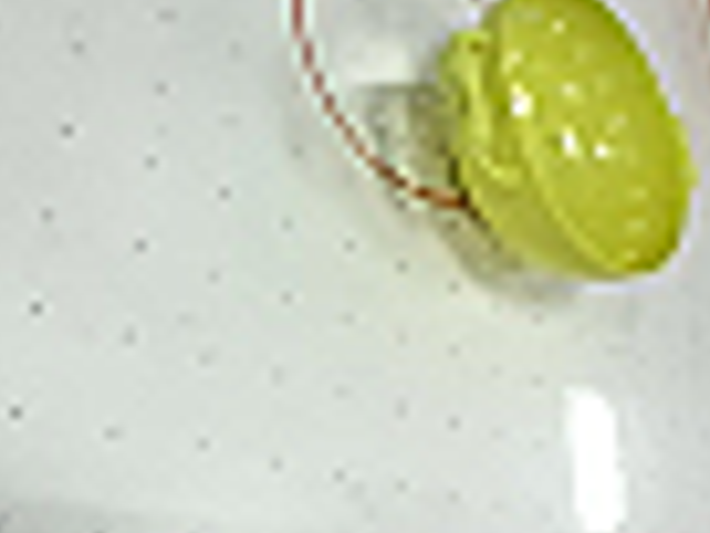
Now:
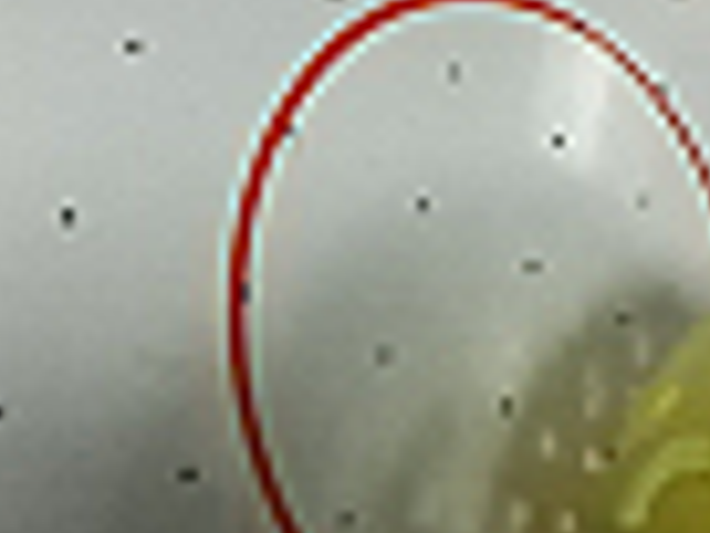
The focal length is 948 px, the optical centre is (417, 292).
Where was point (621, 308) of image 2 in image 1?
[448, 49]
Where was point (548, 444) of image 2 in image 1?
[427, 100]
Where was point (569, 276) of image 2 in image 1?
[423, 33]
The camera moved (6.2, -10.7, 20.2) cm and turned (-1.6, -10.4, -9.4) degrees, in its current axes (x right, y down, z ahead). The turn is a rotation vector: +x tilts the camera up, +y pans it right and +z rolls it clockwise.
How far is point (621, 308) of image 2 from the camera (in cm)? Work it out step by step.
Match in image 1: (448, 49)
Lens distortion: small
Without the rotation = (448, 49) rotated by (1.6, 10.4, 9.4) degrees = (667, 37)
Parallax in y = 37 - 308 = -271 px
Pixels from centre = 37 - 292 = -255 px
Depth = (focal length · move down - pixels from centre · move ahead) / parallax = (948 · (-10.7) - (-255) · 20.2) / (-271) = (-10143.6 - (-5151)) / (-271) = -4992.6 / (-271) = 18.4 cm
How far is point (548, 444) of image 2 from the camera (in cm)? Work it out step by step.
Match in image 1: (427, 100)
Lens distortion: small
Without the rotation = (427, 100) rotated by (1.6, 10.4, 9.4) degrees = (636, 87)
Parallax in y = 87 - 444 = -357 px
Pixels from centre = 87 - 292 = -205 px
Depth = (focal length · move down - pixels from centre · move ahead) / parallax = (948 · (-10.7) - (-205) · 20.2) / (-357) = (-10143.6 - (-4141)) / (-357) = -6002.6 / (-357) = 16.8 cm
